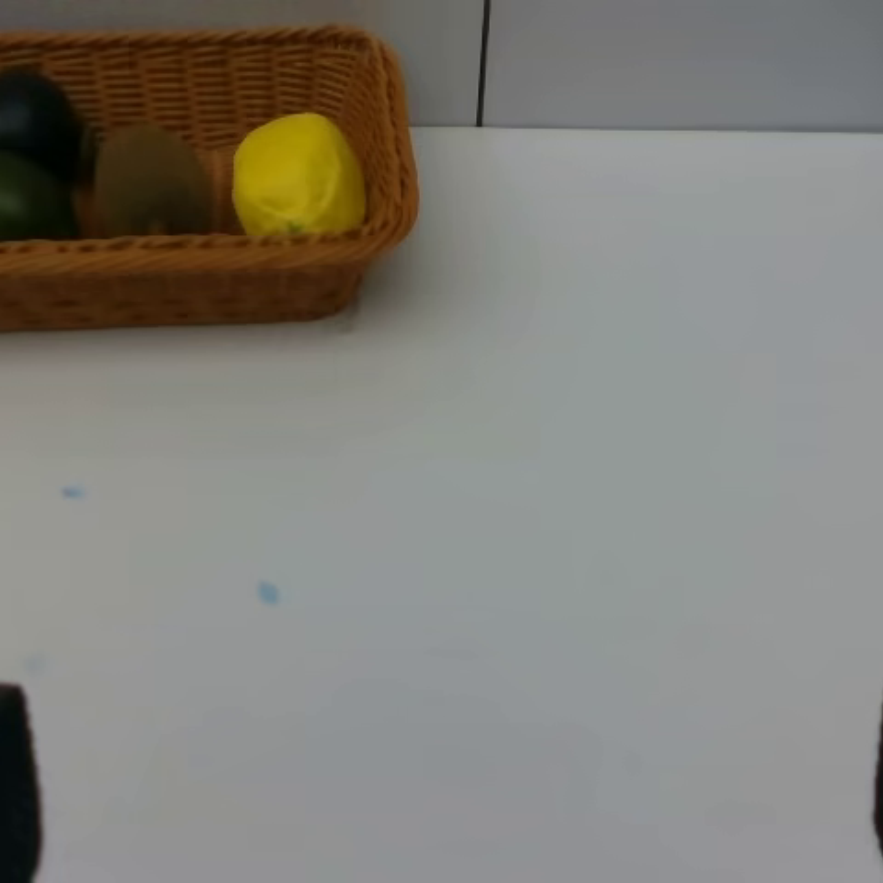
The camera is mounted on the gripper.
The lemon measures 5.5 centimeters across.
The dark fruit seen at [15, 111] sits 49.8 centimeters from the camera.
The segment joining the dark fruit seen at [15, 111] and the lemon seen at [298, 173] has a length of 13.9 centimeters.
